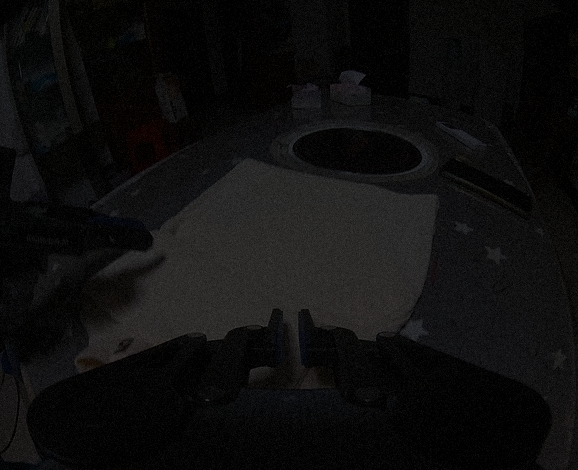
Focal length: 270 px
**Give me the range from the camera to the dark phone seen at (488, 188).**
32 centimeters

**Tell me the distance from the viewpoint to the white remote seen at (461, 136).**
48 centimeters

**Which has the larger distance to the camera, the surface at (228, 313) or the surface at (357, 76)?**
the surface at (357, 76)

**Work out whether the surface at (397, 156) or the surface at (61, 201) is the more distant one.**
the surface at (61, 201)

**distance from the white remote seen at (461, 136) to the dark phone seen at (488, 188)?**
25 centimeters

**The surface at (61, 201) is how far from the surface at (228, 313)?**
193 centimeters

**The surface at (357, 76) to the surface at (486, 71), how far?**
392 centimeters

